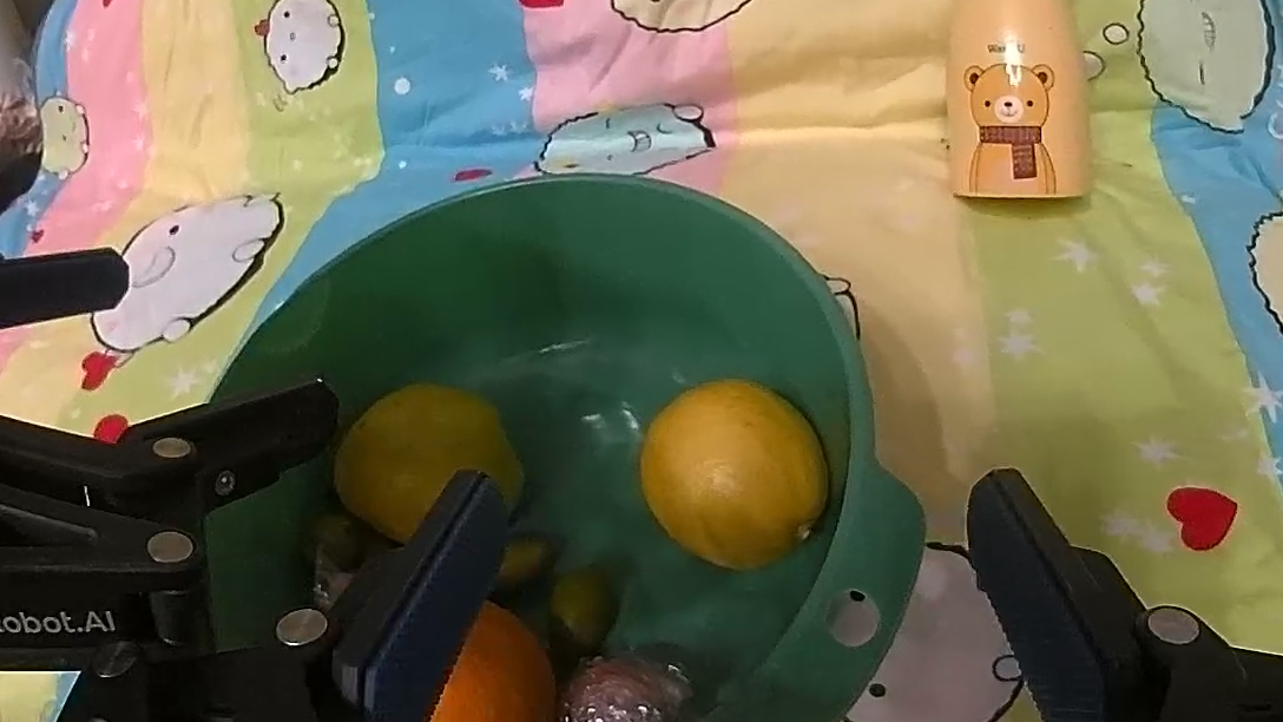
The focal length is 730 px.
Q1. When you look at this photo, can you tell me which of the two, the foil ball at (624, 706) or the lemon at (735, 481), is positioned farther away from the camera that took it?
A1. The lemon.

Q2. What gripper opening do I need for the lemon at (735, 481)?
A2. 5.5 centimetres.

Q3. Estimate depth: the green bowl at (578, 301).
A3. 26.6 centimetres.

